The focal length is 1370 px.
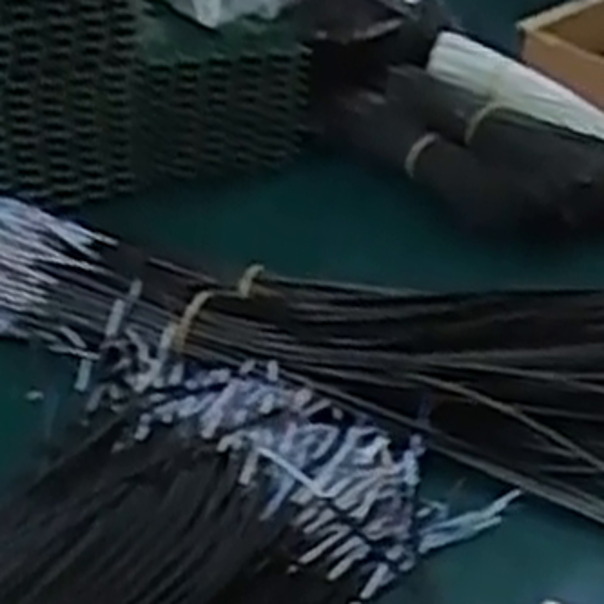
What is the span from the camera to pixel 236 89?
835 millimetres

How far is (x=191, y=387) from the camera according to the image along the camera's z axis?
23.74 inches

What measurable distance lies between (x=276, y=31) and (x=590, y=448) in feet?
1.158

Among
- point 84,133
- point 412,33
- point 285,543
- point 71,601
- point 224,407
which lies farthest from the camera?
point 412,33

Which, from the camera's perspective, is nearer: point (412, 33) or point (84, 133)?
point (84, 133)

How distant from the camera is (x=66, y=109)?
776 millimetres

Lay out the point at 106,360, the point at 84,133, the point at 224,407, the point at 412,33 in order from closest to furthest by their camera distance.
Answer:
the point at 224,407 → the point at 106,360 → the point at 84,133 → the point at 412,33

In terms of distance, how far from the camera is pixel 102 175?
2.618 feet

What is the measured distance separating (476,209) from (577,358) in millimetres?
249

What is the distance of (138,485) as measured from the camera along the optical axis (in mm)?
502

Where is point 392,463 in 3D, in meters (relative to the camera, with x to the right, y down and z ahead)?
(0.039, 0.069, 0.580)

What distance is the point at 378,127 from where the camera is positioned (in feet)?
2.829

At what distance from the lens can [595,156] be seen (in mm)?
784

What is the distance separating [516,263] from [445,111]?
0.104 metres

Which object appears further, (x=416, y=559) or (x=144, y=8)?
(x=144, y=8)

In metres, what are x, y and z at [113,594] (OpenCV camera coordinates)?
(-0.063, 0.098, 0.454)

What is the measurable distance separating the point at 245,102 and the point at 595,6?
24.4cm

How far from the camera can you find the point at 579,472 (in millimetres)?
586

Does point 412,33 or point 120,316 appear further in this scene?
point 412,33

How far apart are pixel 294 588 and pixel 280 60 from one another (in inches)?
16.51

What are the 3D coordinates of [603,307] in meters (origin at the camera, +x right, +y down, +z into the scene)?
(0.134, 0.003, 0.610)

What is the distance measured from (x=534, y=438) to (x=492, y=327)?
0.053 metres

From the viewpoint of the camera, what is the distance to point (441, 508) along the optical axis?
1.857 ft
